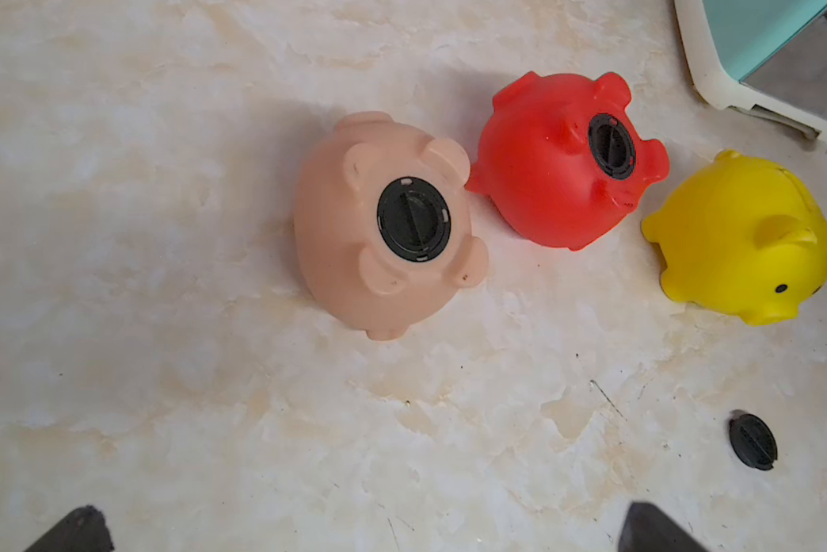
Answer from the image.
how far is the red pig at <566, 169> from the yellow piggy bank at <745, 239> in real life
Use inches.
5.8 inches
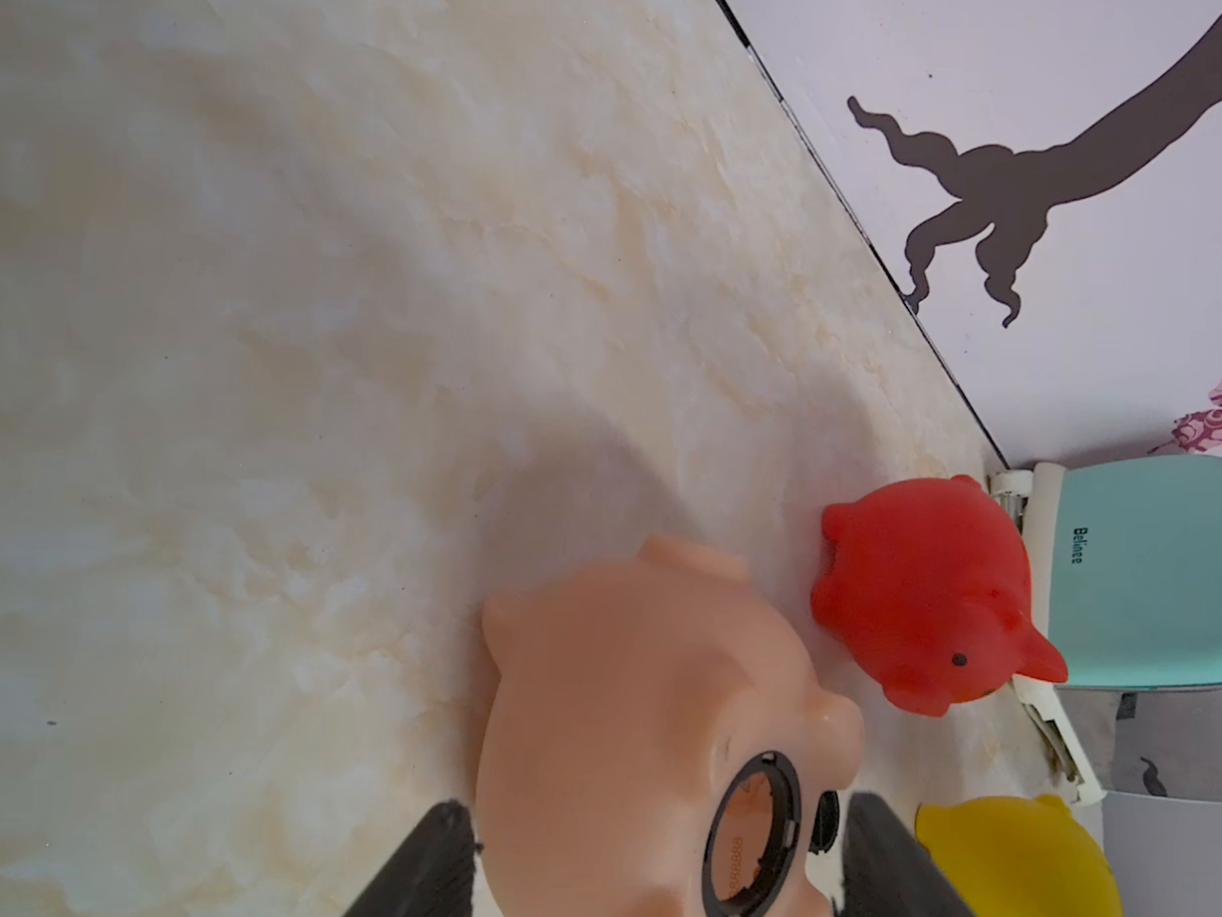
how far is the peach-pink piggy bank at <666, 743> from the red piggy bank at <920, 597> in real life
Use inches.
8.5 inches
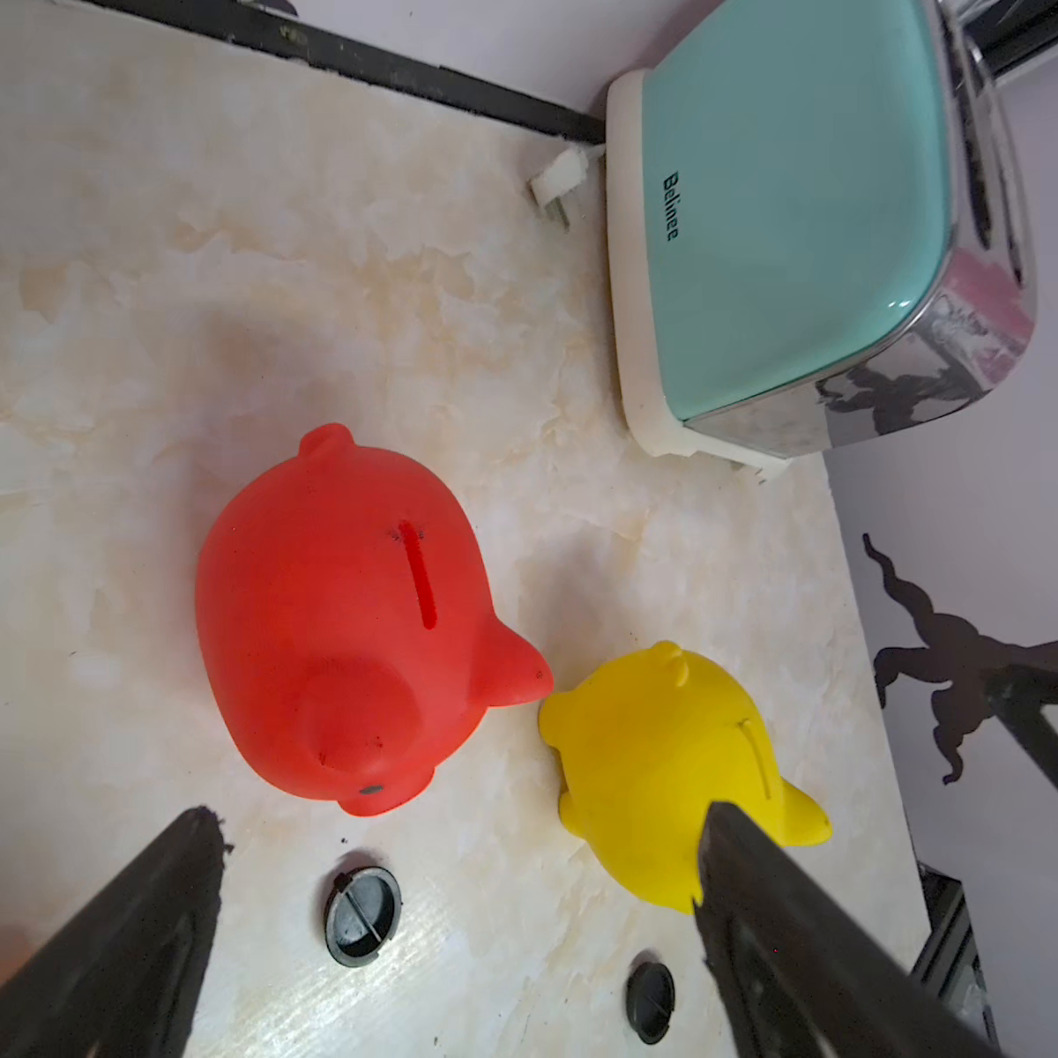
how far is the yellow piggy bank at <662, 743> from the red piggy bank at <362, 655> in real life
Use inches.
6.7 inches
